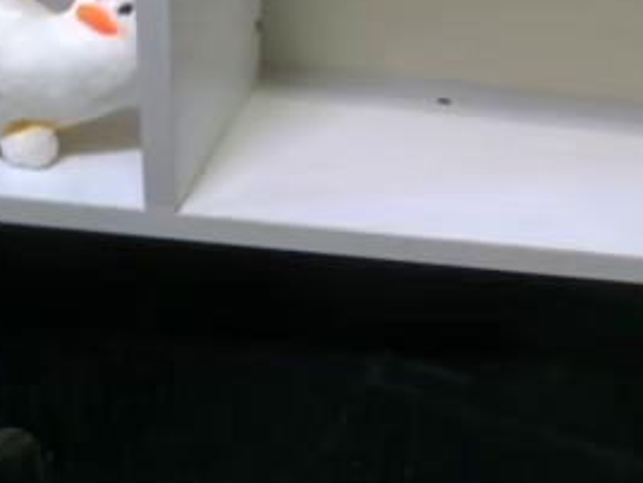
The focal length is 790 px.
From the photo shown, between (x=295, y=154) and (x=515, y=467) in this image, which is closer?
(x=515, y=467)

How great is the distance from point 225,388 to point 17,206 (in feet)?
0.399

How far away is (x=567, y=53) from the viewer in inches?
17.46

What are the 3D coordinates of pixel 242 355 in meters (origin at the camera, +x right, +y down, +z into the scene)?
(-0.037, 0.055, 0.393)

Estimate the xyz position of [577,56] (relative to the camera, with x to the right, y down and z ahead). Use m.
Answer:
(0.151, -0.109, 0.443)

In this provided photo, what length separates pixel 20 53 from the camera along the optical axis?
0.313 metres

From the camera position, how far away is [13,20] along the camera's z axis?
1.034ft

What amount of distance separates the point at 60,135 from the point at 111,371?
0.111 metres

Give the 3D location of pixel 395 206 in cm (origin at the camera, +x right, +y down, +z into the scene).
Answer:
(3.2, -1.5, 32.5)

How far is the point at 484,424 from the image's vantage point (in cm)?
35.1

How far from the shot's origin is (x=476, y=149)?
38.1 cm

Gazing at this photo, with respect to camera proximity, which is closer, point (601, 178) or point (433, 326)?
point (601, 178)

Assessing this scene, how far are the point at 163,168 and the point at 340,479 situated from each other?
0.143 meters

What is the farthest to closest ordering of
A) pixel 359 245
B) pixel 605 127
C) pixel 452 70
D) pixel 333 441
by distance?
pixel 452 70
pixel 605 127
pixel 333 441
pixel 359 245

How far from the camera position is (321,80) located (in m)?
0.455

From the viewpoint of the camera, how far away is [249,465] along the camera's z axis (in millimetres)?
330

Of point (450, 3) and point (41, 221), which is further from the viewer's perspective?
point (450, 3)

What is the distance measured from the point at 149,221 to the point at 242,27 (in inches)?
5.31

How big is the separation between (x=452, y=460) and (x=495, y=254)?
9.3 centimetres

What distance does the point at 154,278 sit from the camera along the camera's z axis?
0.451 meters

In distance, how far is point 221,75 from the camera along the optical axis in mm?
362

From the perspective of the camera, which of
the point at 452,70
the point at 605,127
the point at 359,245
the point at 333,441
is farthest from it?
the point at 452,70

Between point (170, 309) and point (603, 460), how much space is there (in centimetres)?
23.0
